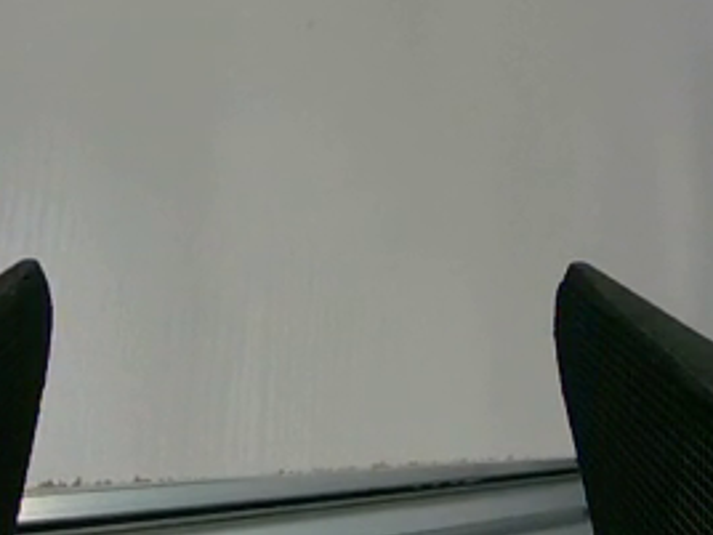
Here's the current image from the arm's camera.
Query: How long would a straight line from the surface at (355, 243) to the surface at (605, 35) be?
[A] 70 centimetres
[B] 20 centimetres
[C] 38 centimetres
[D] 131 centimetres
Result: [B] 20 centimetres
Query: Depth comparison between the surface at (605, 472) and the surface at (477, 427): which is farther?
[A] the surface at (605, 472)
[B] the surface at (477, 427)
Result: [B] the surface at (477, 427)
Query: Depth estimate for the surface at (605, 35), please.
[A] 29 centimetres
[B] 52 centimetres
Result: [B] 52 centimetres
Query: Can you see whether the surface at (203, 525) or the surface at (578, 83) is farther from the camera?
[A] the surface at (203, 525)
[B] the surface at (578, 83)
Result: [B] the surface at (578, 83)
Query: Can you tell if the surface at (682, 190) is more than 20 centimetres away from the camera?
[A] Yes
[B] No
Result: [A] Yes
Query: Judge whether the surface at (355, 243) lies more than 92 centimetres away from the camera.
[A] No
[B] Yes
Result: [A] No
Query: Distance, the surface at (605, 472) to the surface at (578, 83)?
[A] 40 centimetres
[B] 24 centimetres
Result: [A] 40 centimetres
